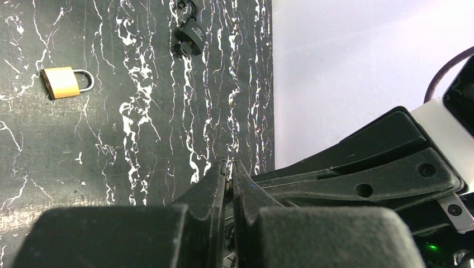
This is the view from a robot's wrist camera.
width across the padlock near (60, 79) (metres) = 0.036
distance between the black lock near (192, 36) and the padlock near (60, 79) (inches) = 9.7
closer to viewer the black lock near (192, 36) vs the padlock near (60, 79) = padlock
